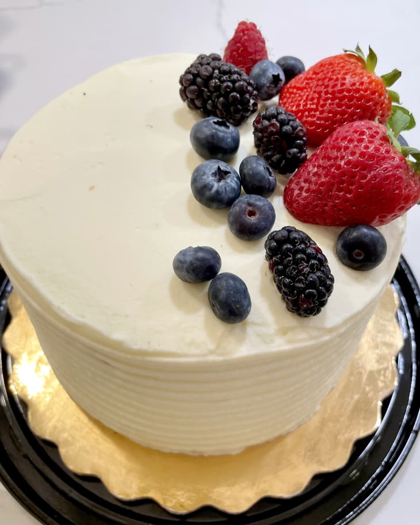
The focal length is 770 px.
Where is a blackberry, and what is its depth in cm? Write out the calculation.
Pixel: (299, 271)
Endpoints: (281, 229), (317, 313)
Apparent size = √((317 - 281)² + (313 - 229)²) = 91 px
Real size ≈ 2.9 cm
Depth = focal length · real size / apparent size = 770 · 2.9 / 91 = 24.5 cm
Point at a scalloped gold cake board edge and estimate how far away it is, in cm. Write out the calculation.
Pixel: (222, 470)
Endpoints: (35, 433), (377, 424)
Apparent size = √((377 - 35)² + (433 - 424)²) = 342 px
Real size ≈ 13.9 cm
Depth = focal length · real size / apparent size = 770 · 13.9 / 342 = 31.3 cm
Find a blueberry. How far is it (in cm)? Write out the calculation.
Pixel: (361, 247)
Endpoints: (336, 245), (386, 249)
Apparent size = √((386 - 336)² + (249 - 245)²) = 50 px
Real size ≈ 1.7 cm
Depth = focal length · real size / apparent size = 770 · 1.7 / 50 = 26.2 cm
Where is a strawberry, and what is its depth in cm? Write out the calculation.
Pixel: (339, 94)
Endpoints: (286, 108), (399, 76)
Apparent size = √((399 - 286)² + (108 - 76)²) = 117 px
Real size ≈ 4.3 cm
Depth = focal length · real size / apparent size = 770 · 4.3 / 117 = 28.3 cm
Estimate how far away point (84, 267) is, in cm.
26.1
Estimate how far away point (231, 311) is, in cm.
24.3
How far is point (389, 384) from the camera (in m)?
0.333
